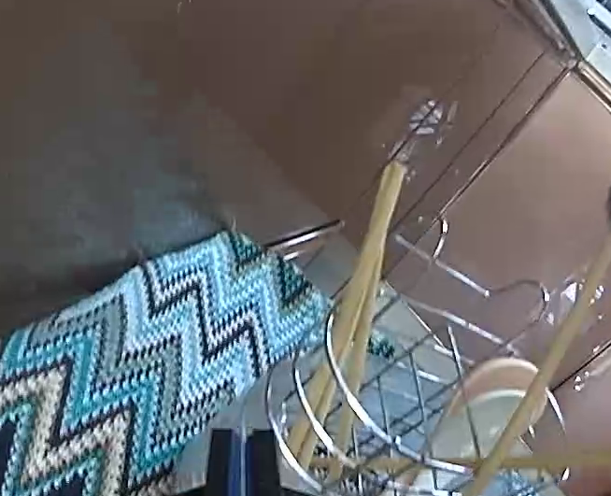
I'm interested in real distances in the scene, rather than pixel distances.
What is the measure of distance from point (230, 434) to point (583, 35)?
0.92 metres

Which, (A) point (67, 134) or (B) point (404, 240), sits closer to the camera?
(A) point (67, 134)

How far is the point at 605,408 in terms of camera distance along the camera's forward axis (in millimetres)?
1080

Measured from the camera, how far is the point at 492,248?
45.80 inches

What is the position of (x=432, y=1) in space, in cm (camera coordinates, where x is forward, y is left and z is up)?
(37.1, -9.2, 17.3)

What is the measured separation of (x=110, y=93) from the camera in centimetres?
22.2

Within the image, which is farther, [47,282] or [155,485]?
[47,282]

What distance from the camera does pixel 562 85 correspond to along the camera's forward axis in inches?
40.03

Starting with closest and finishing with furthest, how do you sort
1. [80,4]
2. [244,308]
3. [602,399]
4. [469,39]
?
[80,4] < [244,308] < [469,39] < [602,399]

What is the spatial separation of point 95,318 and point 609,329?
106.5 cm

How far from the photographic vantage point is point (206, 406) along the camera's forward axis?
1.022 ft

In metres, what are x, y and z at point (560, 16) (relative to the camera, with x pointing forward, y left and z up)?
(0.616, -0.317, 0.287)

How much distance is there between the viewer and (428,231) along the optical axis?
1235 mm

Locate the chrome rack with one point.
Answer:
[393,413]

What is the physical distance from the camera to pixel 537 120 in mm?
1059

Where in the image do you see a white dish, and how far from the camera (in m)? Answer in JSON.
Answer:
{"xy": [487, 413], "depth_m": 0.241}

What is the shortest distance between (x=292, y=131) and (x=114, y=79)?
177 millimetres

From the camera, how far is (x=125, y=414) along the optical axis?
268 millimetres

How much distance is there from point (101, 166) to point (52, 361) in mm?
101
